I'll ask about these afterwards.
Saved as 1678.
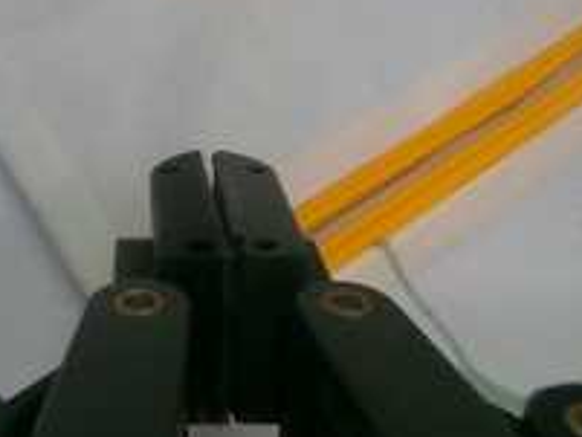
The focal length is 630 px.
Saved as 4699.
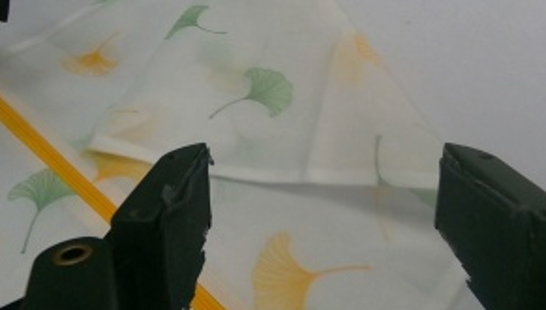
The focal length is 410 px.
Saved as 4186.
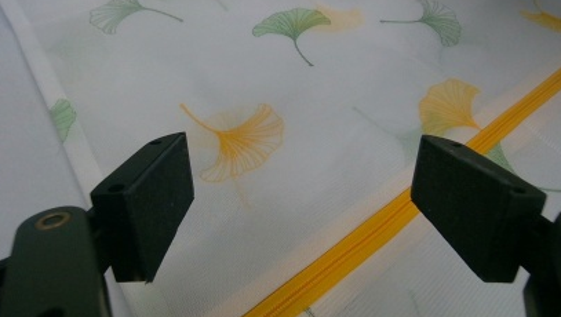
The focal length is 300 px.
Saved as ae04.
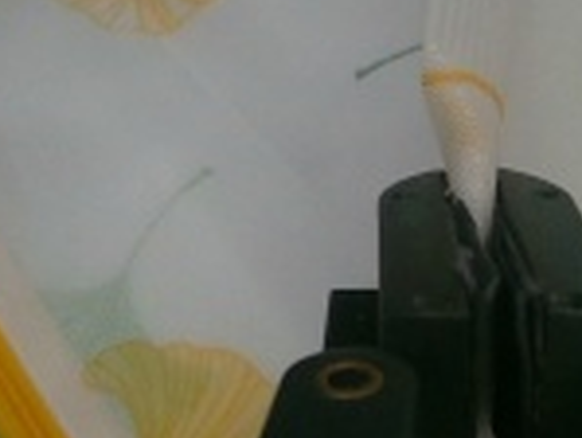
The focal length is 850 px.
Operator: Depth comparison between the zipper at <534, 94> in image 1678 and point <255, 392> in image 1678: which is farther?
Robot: the zipper at <534, 94> in image 1678
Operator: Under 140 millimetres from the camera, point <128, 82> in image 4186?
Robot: no
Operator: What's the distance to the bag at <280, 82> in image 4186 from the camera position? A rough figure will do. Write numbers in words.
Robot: one hundred eighty-three millimetres
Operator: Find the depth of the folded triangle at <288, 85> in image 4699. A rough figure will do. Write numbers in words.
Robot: three hundred three millimetres
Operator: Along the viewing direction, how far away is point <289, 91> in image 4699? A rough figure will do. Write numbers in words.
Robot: two hundred ninety-nine millimetres
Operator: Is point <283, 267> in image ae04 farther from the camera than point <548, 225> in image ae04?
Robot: yes
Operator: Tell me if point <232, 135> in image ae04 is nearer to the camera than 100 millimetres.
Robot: no
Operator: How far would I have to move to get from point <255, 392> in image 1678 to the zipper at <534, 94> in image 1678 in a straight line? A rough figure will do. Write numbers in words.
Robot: one hundred three millimetres
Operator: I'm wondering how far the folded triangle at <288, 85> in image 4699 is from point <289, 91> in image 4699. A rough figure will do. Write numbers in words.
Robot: six millimetres
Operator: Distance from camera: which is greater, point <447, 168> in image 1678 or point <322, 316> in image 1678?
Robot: point <447, 168> in image 1678
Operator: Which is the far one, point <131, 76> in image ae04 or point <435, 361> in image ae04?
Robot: point <131, 76> in image ae04
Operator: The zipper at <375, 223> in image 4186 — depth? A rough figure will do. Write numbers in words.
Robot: one hundred thirty-eight millimetres
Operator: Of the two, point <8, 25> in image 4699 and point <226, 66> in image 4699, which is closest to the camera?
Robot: point <226, 66> in image 4699
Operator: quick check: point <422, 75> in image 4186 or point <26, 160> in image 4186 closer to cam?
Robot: point <26, 160> in image 4186
